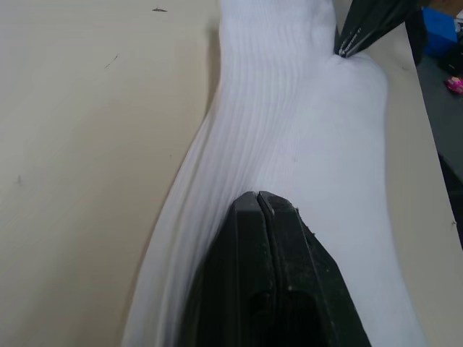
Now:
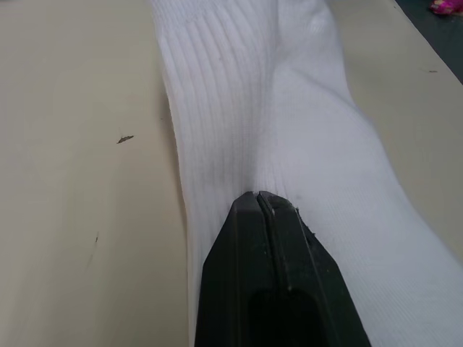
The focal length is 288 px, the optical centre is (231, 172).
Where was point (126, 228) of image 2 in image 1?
[138, 60]
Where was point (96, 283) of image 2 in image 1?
[105, 80]
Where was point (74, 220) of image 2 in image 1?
[100, 42]
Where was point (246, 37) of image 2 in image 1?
out of view
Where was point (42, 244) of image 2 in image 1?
[71, 46]
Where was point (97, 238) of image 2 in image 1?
[114, 58]
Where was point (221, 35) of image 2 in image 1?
out of view
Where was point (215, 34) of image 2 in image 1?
out of view
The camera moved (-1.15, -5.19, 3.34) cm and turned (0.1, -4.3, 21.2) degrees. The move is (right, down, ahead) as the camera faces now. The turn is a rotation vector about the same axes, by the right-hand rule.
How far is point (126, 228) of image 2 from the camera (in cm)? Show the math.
Same point in image 1: (138, 60)
Lens distortion: small
Without the rotation = (138, 60) rotated by (-0.1, 4.3, -21.2) degrees = (128, 100)
Disparity in y = 100 - 228 = -128 px
Pixels from centre = 100 - 172 = -72 px
Depth = (focal length * move down - pixels from centre * move ahead) / disparity = (288 * (-5.19) - (-72) * 3.34) / (-128) = (-1494.72 - (-240.48)) / (-128) = -1254.24 / (-128) = 9.8 cm
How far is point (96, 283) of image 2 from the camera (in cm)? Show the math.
Same point in image 1: (105, 80)
Lens distortion: small
Without the rotation = (105, 80) rotated by (-0.1, 4.3, -21.2) degrees = (106, 130)
Disparity in y = 130 - 283 = -153 px
Pixels from centre = 130 - 172 = -42 px
Depth = (focal length * move down - pixels from centre * move ahead) / disparity = (288 * (-5.19) - (-42) * 3.34) / (-153) = (-1494.72 - (-140.28)) / (-153) = -1354.44 / (-153) = 8.9 cm
